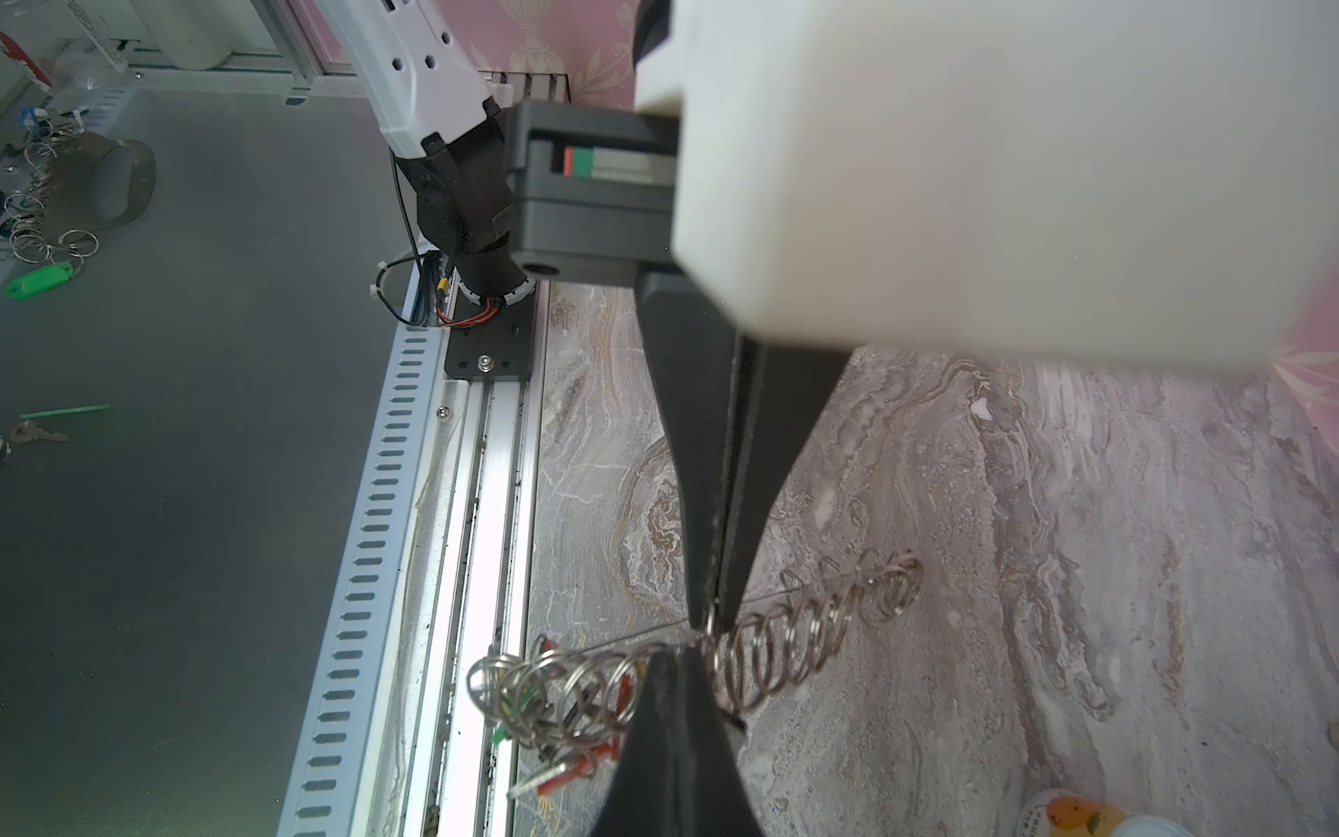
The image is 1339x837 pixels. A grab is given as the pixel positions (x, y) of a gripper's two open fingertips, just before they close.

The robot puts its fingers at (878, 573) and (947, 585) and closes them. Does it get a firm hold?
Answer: No

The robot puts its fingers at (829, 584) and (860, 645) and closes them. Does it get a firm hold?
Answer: No

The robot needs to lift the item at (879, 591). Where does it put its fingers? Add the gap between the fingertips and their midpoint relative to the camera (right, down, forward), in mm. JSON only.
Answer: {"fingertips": [[860, 570], [889, 631]], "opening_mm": 41, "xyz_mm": [145, 131, 340]}

